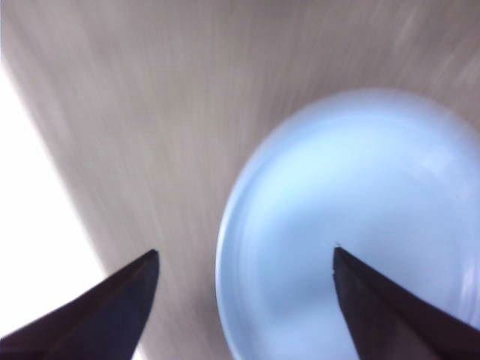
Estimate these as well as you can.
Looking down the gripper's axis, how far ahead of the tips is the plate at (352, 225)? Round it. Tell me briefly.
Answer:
Still 3in.
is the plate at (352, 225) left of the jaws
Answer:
no
